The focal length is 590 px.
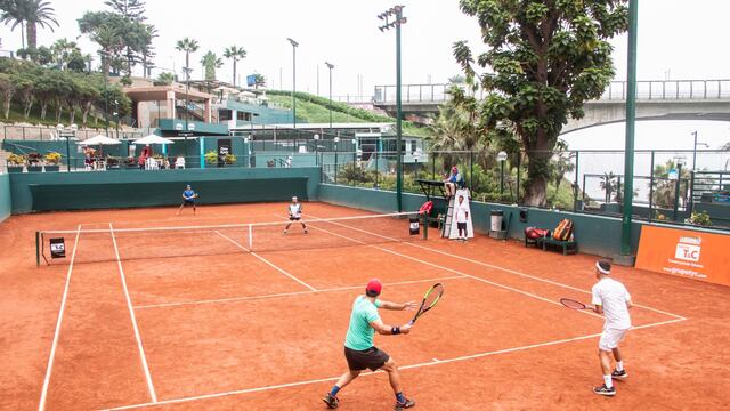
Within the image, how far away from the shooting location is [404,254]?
19500 mm

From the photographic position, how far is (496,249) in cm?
2062

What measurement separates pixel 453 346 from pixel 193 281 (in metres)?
8.10

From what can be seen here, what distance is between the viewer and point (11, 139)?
164 feet

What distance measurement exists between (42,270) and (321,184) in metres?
25.1

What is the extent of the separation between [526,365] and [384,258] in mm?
9662

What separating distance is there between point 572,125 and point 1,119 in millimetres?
55122

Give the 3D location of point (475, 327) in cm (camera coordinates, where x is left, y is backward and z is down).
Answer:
(-211, -1124, 233)

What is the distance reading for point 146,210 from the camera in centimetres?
3559

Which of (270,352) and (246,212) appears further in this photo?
(246,212)

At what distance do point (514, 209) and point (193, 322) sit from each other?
14470 mm

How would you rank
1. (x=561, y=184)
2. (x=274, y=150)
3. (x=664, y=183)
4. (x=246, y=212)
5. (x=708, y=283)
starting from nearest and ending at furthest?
(x=708, y=283) → (x=664, y=183) → (x=561, y=184) → (x=246, y=212) → (x=274, y=150)

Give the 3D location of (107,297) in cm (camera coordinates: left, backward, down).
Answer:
(602, -1370, 215)

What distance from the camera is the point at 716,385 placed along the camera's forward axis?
841 centimetres

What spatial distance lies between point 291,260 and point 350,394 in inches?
413

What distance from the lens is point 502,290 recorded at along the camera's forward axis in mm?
14391

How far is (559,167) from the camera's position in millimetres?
24750

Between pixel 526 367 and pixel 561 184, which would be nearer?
pixel 526 367

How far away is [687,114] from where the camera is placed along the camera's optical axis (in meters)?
42.4

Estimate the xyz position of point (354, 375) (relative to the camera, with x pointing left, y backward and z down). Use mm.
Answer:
(139, -7500, 2170)

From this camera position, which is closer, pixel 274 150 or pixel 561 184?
pixel 561 184

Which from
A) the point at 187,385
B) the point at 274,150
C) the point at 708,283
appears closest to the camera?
the point at 187,385

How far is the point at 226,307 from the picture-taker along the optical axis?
12.8 m
